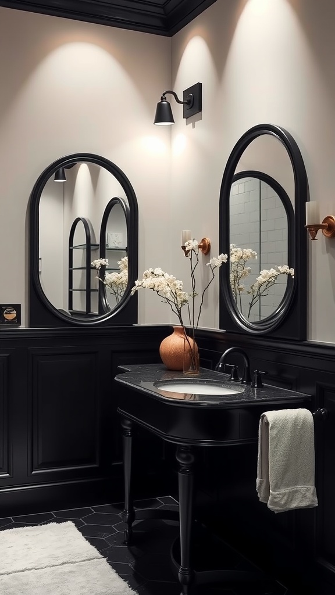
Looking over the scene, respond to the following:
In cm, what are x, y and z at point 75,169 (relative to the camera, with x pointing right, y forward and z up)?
(-55, 362, 76)

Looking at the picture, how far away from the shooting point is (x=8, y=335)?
344cm

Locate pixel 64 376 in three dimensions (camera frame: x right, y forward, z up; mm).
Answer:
(-611, 3600, -466)

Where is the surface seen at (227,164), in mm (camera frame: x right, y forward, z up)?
(313, 3164, 691)

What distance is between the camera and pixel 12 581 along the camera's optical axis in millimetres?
2672

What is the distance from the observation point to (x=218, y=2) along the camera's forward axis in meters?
3.31

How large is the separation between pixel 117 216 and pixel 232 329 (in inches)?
43.3

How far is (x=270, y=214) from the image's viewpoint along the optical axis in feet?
9.24

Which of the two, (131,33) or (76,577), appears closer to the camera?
(76,577)

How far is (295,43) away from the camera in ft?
8.67

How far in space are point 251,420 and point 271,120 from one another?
4.52ft

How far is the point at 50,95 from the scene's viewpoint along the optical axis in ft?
11.8

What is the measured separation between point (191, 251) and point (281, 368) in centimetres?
114

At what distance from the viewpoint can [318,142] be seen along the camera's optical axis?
2500mm

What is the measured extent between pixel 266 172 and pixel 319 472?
136 centimetres

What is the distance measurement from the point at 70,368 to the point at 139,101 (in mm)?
1715

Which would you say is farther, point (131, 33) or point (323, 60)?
point (131, 33)

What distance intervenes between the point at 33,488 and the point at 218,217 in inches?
73.7

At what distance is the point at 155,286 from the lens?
3135mm

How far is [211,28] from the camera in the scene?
133 inches

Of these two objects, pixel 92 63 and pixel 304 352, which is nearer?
pixel 304 352
